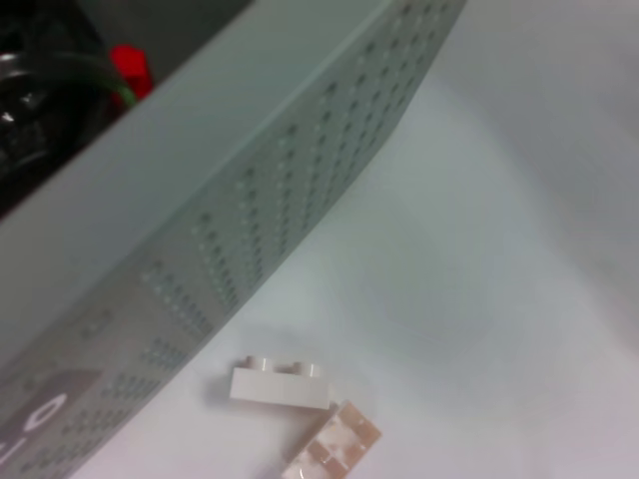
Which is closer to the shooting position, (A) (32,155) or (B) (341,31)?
(B) (341,31)

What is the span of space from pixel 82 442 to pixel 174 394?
0.172 ft

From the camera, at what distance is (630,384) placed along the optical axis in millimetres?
216

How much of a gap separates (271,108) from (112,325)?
0.178 feet

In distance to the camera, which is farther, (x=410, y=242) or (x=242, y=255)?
(x=410, y=242)

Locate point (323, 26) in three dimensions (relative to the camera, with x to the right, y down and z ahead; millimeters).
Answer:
(1, -23, 64)

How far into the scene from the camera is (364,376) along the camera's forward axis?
0.209 m

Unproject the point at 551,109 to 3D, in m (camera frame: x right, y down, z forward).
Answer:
(0.093, -0.053, 0.240)

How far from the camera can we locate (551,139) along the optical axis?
0.237 meters

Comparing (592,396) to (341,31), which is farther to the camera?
(592,396)

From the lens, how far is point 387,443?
0.204 metres

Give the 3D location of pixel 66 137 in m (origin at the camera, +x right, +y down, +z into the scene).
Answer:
(-0.083, -0.036, 0.206)

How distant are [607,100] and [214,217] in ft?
0.662

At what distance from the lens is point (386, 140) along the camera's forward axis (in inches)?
8.36

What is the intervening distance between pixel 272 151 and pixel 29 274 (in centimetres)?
5.3

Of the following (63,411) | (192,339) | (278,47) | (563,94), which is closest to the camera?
(278,47)

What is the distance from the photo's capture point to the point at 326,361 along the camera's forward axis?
0.686ft

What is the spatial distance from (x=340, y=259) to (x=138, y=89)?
0.091 meters

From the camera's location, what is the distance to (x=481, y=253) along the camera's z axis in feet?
0.731

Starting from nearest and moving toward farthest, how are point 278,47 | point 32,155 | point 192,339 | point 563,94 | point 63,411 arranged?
1. point 278,47
2. point 63,411
3. point 192,339
4. point 32,155
5. point 563,94

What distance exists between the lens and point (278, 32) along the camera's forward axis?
63 mm

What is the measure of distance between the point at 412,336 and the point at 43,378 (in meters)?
0.144

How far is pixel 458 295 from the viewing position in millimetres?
218
